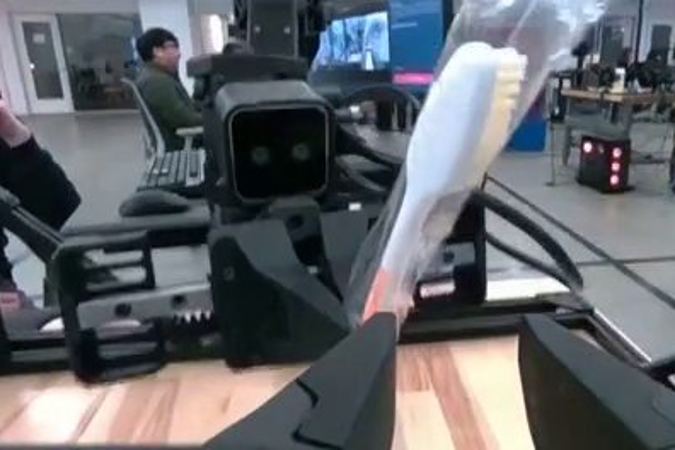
Q1. Are my finger tips less than 7.6 cm off from the toothbrush at (x=440, y=120)?
1: No 2: Yes
A1. 2

